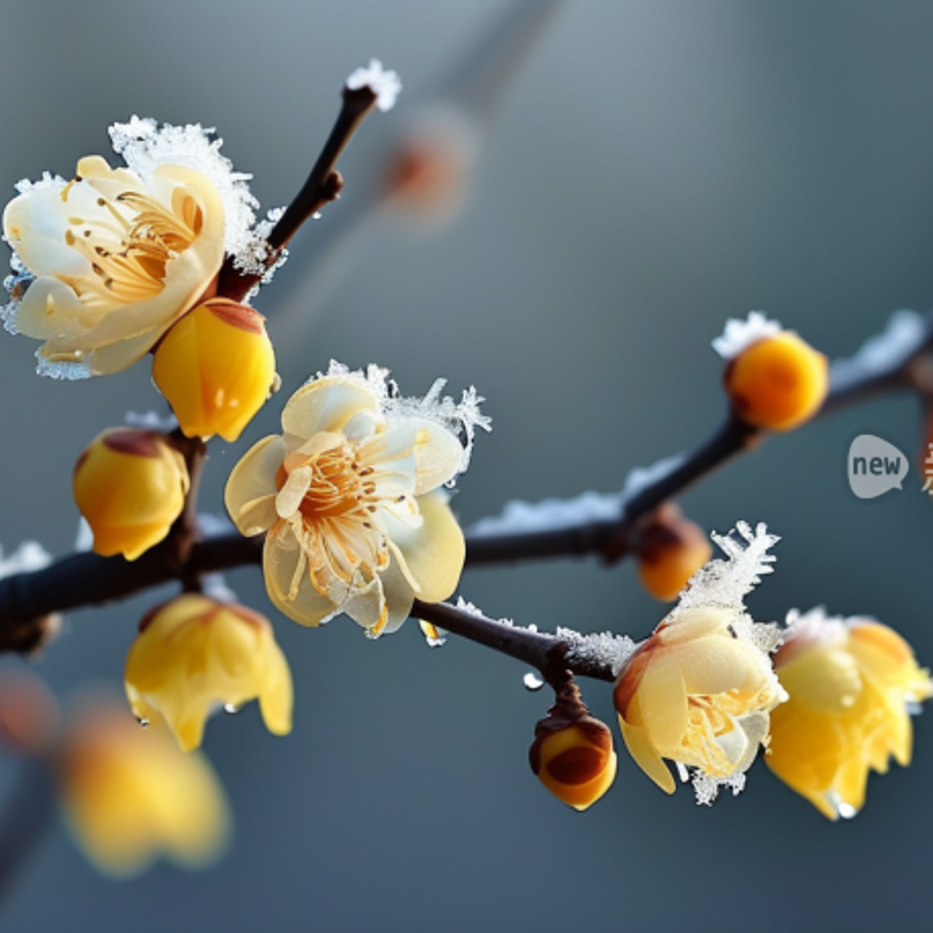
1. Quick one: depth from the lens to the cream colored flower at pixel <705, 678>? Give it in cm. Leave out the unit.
11.9
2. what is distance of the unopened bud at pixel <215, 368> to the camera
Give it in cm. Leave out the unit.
11.8
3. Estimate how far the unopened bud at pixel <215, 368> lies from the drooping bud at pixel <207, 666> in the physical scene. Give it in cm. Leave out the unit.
3.3
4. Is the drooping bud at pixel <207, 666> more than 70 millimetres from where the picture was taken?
Yes.
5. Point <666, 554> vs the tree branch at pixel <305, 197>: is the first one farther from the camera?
Yes.
